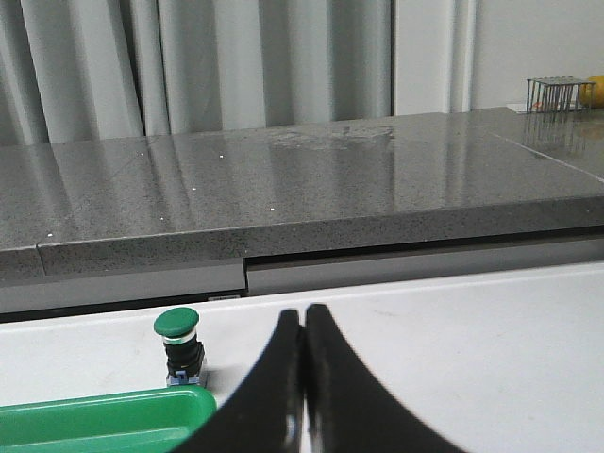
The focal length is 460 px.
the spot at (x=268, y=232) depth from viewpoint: 54 cm
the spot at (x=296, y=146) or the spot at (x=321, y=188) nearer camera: The spot at (x=321, y=188)
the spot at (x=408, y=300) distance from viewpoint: 55 cm
